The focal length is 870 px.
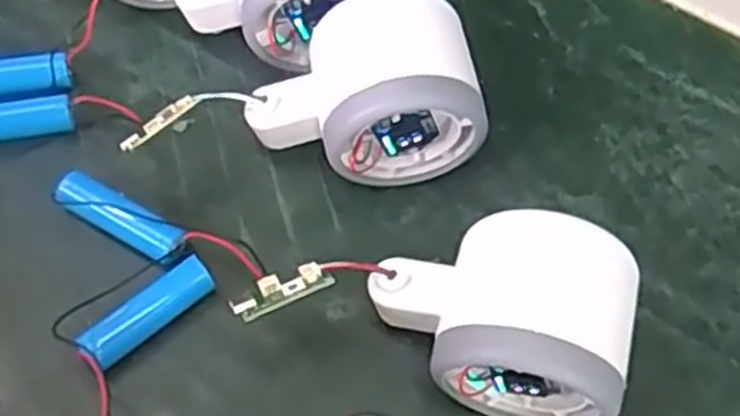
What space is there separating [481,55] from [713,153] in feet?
0.335

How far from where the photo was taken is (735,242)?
0.334 metres

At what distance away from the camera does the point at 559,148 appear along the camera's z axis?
1.145ft

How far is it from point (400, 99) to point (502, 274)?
2.63 inches

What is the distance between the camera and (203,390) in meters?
0.301

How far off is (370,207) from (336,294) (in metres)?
0.039

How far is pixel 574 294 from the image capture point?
27.7 centimetres

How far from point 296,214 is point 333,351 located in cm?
5.4

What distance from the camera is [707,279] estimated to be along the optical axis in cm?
32.7

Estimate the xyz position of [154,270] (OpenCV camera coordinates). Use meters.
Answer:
(-0.076, 0.022, 0.306)

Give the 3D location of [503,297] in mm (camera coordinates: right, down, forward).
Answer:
(43, 29, 284)

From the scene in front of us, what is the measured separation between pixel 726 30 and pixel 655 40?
3.5cm

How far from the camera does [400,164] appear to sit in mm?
329

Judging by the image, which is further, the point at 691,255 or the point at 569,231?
the point at 691,255

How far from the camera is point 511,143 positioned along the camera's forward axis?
1.144ft

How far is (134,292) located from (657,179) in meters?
0.204

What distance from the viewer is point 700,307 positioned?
32.2 centimetres

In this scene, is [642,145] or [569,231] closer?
[569,231]

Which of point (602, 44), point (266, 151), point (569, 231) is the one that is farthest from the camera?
point (602, 44)

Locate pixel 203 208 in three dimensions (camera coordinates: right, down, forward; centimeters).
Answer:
(-6.3, 0.0, 32.9)

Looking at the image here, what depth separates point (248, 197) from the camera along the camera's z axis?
0.331 meters

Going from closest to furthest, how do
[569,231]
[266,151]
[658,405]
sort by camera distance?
1. [569,231]
2. [658,405]
3. [266,151]

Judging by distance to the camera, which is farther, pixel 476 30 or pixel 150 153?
pixel 476 30
